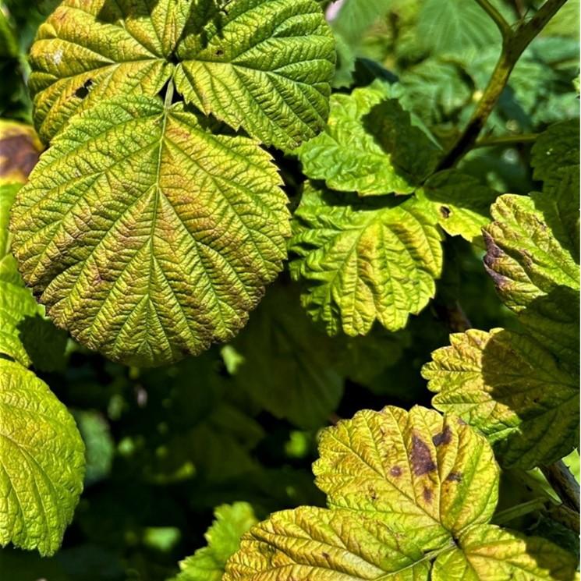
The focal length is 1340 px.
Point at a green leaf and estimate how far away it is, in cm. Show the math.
Location: (150, 232)
Opposite edges: (14, 215), (283, 246)
Size in pixels = √((283 − 14)² + (246 − 215)²) = 271 px
Actual size ≈ 8.0 cm
Depth = focal length × actual size / size in pixels = 1340 × 8.0 / 271 = 39.6 cm
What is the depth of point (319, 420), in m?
0.554
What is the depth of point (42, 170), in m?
0.402
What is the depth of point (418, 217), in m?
0.436
